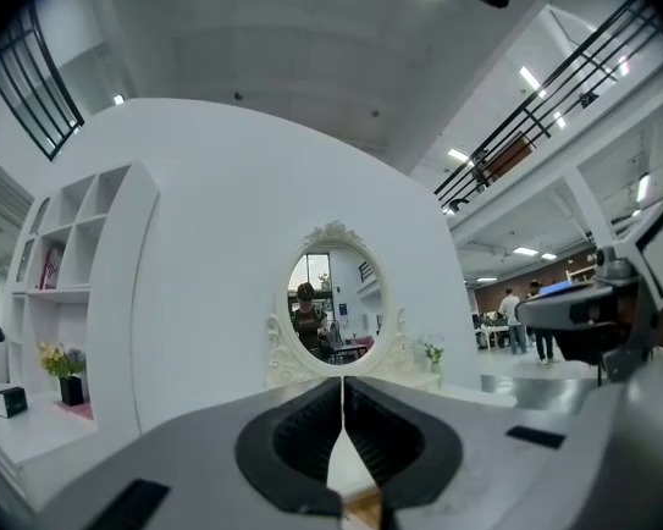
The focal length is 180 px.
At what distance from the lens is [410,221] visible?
1129mm

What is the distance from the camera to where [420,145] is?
13.782 feet

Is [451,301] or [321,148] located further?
[321,148]

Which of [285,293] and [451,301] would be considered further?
[451,301]

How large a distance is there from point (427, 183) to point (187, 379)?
6584 millimetres

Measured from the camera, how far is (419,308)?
0.90 m

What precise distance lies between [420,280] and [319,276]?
1.881ft

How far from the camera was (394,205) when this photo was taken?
114.4cm

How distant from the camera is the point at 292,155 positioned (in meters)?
1.12

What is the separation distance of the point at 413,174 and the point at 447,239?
195.60 inches

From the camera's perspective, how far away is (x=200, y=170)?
0.94 m

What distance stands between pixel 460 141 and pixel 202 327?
250.77 inches

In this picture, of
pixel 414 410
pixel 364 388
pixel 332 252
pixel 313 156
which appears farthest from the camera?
pixel 313 156

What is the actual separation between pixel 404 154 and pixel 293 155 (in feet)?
16.14

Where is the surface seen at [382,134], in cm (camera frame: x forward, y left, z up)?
(471.5, -144.4, 382.1)

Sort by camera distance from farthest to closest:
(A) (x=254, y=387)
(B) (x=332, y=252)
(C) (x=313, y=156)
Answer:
(C) (x=313, y=156)
(B) (x=332, y=252)
(A) (x=254, y=387)

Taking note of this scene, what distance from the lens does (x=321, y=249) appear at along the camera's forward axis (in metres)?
0.90

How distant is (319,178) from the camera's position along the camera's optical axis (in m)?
1.08

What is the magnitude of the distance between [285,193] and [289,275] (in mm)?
488

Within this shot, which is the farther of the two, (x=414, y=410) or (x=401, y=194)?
(x=401, y=194)

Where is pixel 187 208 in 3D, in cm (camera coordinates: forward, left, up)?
(84.2, 77.4, 32.1)

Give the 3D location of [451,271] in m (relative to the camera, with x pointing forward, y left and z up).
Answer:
(1.073, -0.784, -0.031)

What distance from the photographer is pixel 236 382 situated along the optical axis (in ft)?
1.99
